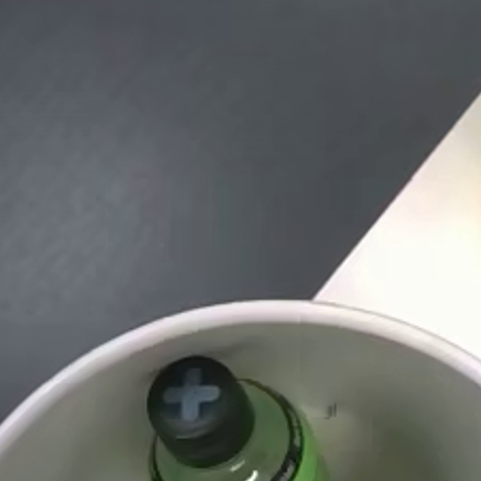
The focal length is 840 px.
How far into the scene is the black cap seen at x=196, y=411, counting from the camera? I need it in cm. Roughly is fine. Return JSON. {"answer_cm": 26}
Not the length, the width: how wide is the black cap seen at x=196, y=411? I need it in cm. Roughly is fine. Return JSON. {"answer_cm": 3}
